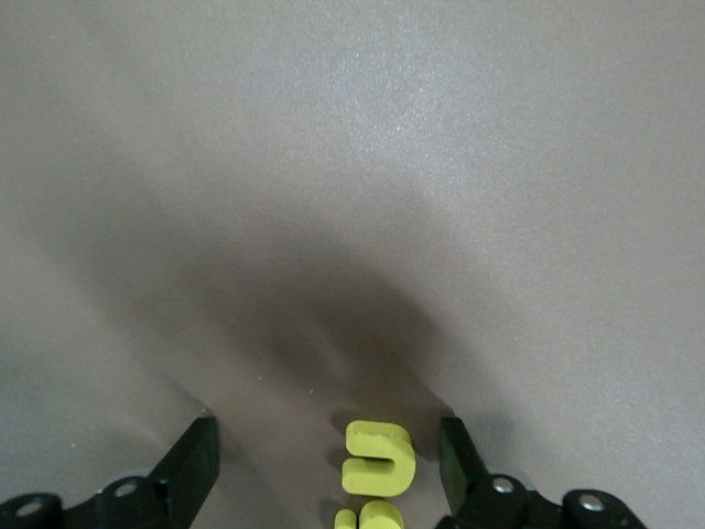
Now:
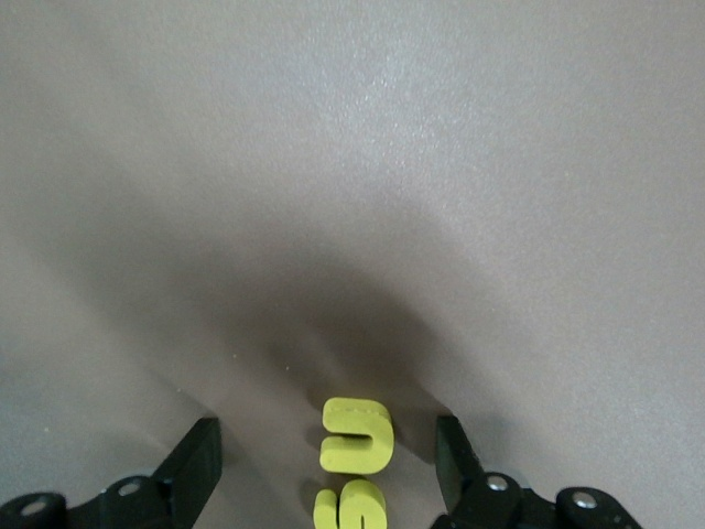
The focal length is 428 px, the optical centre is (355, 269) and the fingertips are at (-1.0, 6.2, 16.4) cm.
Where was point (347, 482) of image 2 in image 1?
[367, 502]
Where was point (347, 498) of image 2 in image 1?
[367, 520]
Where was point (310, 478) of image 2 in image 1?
[330, 498]
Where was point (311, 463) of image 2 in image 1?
[331, 483]
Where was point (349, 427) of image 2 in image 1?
[372, 451]
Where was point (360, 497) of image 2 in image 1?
[380, 519]
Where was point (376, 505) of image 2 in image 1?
[395, 526]
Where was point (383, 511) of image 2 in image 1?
out of view
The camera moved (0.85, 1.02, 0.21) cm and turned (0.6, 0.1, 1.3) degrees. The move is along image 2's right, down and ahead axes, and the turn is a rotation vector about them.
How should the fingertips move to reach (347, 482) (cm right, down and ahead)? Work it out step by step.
In image 1: (367, 502)
Lens distortion: small
Corrected for the turn = (367, 502) rotated by (-0.6, -0.1, -1.3) degrees = (372, 508)
Disparity in y = 508 − 482 = 26 px
Pixels from centre = 508 − 269 = 239 px
Depth = (focal length × move down − pixels from centre × move ahead) / disparity = (428 × 1.02 − 239 × 0.21) / 26 = (436.56 − 50.19) / 26 = 386.37 / 26 = 14.9 cm
Right of the camera = (x − centre x) × depth / focal length = (347 − 355) × 14.9 / 428 = -0.3 cm
Down from the camera = (y − centre y) × depth / focal length = (482 − 269) × 14.9 / 428 = 7.4 cm
From the fingertips = (right, down, depth) − fingertips = (-0.3, 7.4, 14.9) − (-1.0, 6.2, 16.4) = (0.7, 1.2, -1.5) cm
Between the fingers? maybe
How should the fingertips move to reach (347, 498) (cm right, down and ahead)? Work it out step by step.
In image 1: (367, 520)
Lens distortion: small
Corrected for the turn = (367, 520) rotated by (-0.6, -0.1, -1.3) degrees = (372, 526)
Disparity in y = 526 − 498 = 28 px
Pixels from centre = 526 − 269 = 257 px
Depth = (focal length × move down − pixels from centre × move ahead) / disparity = (428 × 1.02 − 257 × 0.21) / 28 = (436.56 − 53.97) / 28 = 382.59 / 28 = 13.7 cm
Right of the camera = (x − centre x) × depth / focal length = (347 − 355) × 13.7 / 428 = -0.3 cm
Down from the camera = (y − centre y) × depth / focal length = (498 − 269) × 13.7 / 428 = 7.3 cm
From the fingertips = (right, down, depth) − fingertips = (-0.3, 7.3, 13.7) − (-1.0, 6.2, 16.4) = (0.7, 1.1, -2.7) cm
Between the fingers? maybe
